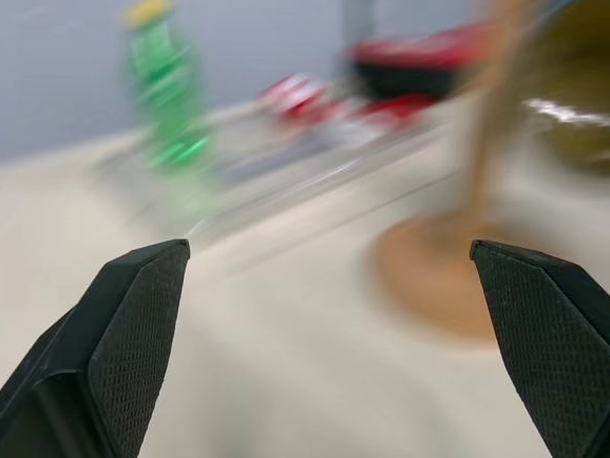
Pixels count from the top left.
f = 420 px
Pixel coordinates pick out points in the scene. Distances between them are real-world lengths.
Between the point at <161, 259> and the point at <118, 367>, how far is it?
Roughly 2.5 centimeters

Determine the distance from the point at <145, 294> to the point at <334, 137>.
Roughly 42.6 centimeters

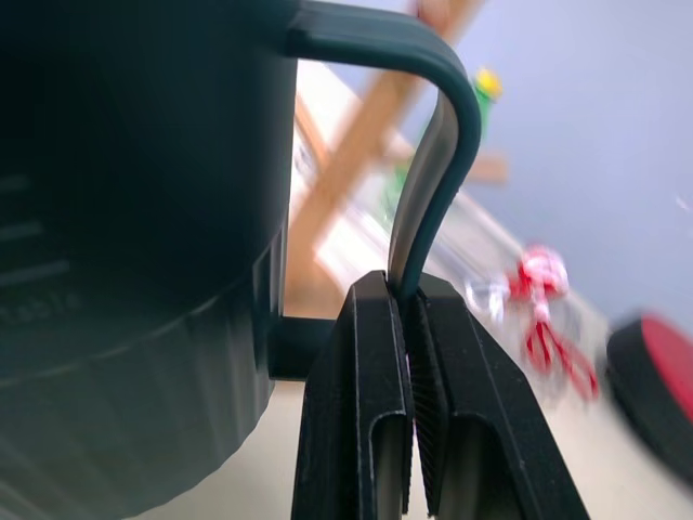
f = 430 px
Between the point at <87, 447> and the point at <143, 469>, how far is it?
Roughly 1.6 centimeters

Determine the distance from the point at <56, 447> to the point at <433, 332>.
Roughly 6.8 centimeters

